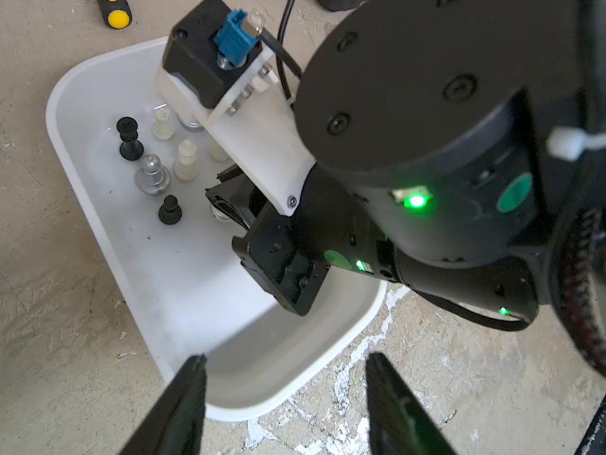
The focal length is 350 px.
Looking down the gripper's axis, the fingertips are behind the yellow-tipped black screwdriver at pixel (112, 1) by 11.4 inches.
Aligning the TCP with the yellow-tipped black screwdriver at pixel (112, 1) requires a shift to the left.
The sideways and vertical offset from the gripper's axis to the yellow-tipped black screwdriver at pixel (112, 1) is 6.4 inches left and 3.1 inches up.
